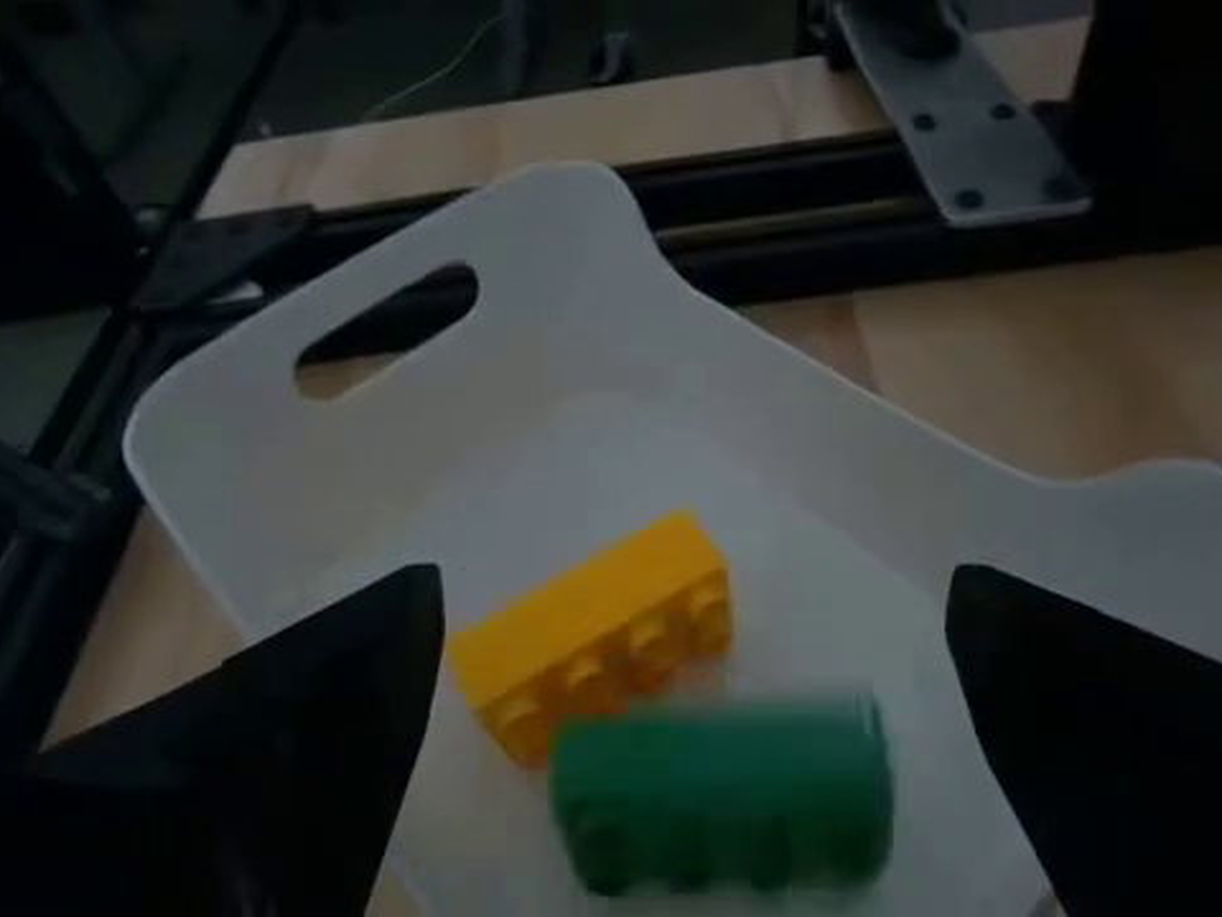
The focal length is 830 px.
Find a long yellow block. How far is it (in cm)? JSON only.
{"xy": [589, 635], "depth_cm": 17.4}
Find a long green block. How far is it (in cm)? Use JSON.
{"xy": [721, 796], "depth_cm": 14.1}
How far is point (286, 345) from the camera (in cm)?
19.8
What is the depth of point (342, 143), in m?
0.405
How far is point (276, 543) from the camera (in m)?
0.215
